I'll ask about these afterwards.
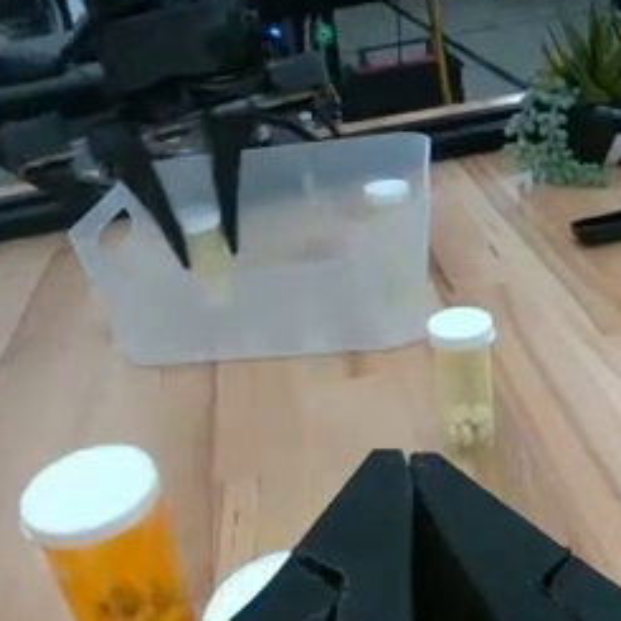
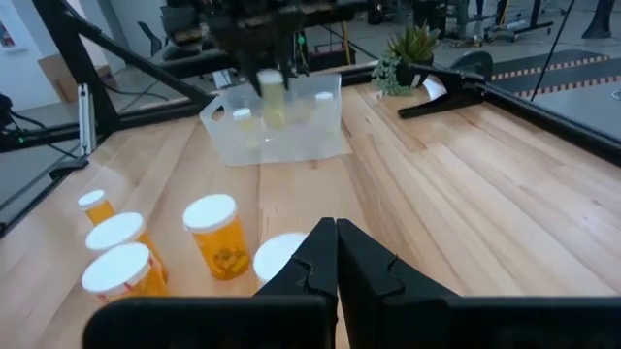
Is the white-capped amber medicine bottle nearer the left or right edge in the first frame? right
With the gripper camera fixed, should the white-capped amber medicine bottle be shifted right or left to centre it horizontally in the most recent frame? right
